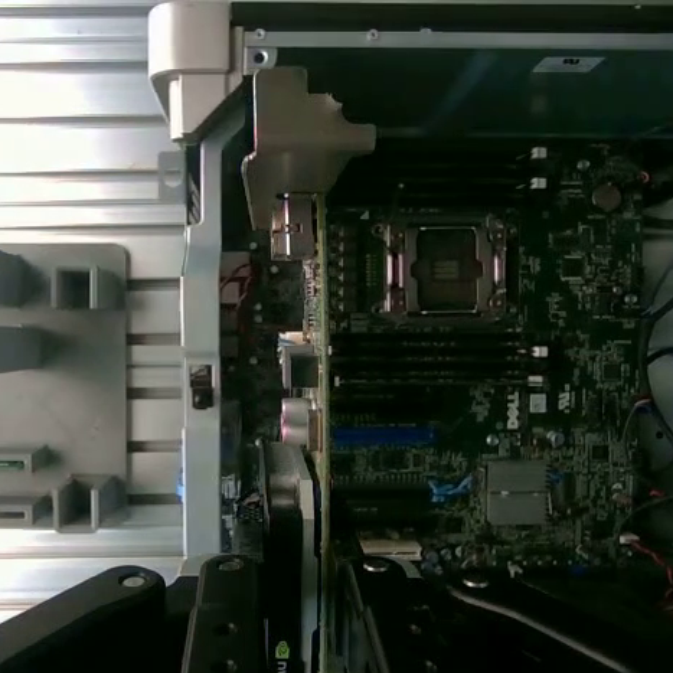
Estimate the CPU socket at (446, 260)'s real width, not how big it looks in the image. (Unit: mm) The CPU socket at (446, 260) is approximately 83 millimetres in width.
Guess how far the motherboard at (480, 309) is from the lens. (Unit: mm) The motherboard at (480, 309) lies at roughly 396 millimetres from the camera.
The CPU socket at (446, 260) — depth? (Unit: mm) From the viewpoint of this photo, the CPU socket at (446, 260) is 397 millimetres away.
